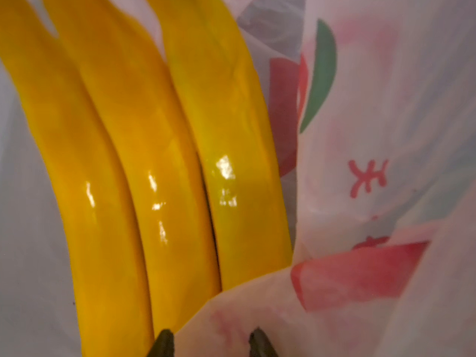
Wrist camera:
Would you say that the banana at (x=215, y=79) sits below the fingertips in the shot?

No.

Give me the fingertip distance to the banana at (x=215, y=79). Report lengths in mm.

101 mm.

